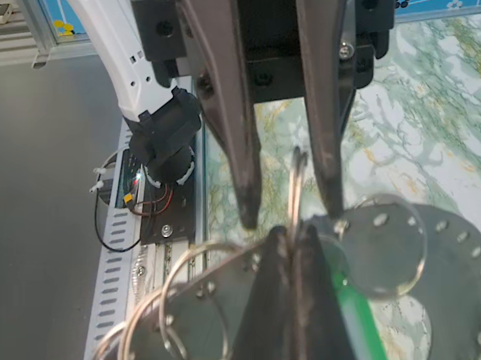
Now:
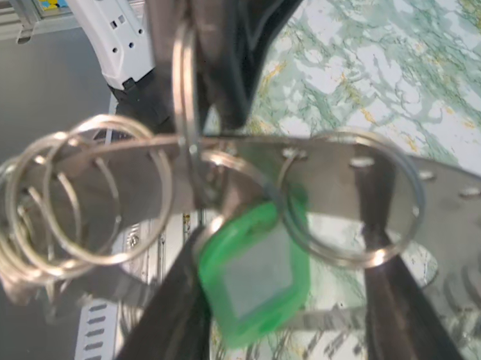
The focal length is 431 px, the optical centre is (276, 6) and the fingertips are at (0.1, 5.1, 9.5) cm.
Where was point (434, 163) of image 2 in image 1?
[437, 210]
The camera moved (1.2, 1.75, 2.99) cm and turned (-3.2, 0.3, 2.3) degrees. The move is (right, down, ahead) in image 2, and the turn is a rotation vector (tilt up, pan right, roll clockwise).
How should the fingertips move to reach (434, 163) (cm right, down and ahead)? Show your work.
Match in image 1: (437, 210)
Lens distortion: small, but non-square pixels can throw off triangulation
Estimated depth ≈ 8.8 cm
Right of the camera ≈ 3.2 cm
Down from the camera ≈ 3.0 cm
From the fingertips = (right, down, depth) − fingertips = (3.2, 3.0, 8.8) − (0.1, 5.1, 9.5) = (3.1, -2.1, -0.7) cm
Is that point where the fingertips would close? no
